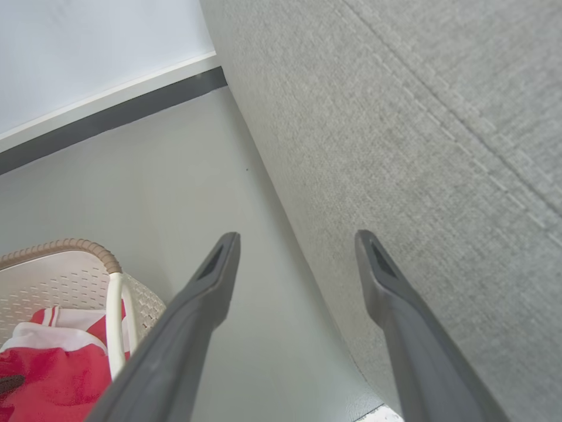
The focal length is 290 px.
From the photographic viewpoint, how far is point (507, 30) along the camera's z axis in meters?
0.08

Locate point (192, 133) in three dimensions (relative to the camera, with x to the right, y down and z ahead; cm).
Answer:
(-15.7, -13.8, 54.4)

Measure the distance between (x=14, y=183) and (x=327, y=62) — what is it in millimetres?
674

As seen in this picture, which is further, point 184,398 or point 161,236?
point 161,236

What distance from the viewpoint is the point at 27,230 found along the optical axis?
0.50m

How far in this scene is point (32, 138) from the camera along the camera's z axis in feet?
1.78

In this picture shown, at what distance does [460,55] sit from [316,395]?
1.135 feet

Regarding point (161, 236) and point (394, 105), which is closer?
point (394, 105)

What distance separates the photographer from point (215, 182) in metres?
0.48

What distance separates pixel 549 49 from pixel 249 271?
0.37 meters

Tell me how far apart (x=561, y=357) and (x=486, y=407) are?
4.5 cm

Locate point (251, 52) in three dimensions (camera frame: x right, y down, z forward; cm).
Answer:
(-1.9, -10.6, 20.1)

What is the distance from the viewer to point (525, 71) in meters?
0.08

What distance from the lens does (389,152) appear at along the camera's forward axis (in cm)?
10.5

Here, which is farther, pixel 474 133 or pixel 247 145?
pixel 247 145

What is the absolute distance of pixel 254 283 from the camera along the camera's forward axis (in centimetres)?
38.9

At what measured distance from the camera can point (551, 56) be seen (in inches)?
2.88

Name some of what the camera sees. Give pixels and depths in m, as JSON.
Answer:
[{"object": "dark skirting board", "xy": [79, 126], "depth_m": 0.564}, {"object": "basket", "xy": [50, 252], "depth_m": 0.302}, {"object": "seat", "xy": [460, 147], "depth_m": 0.085}]
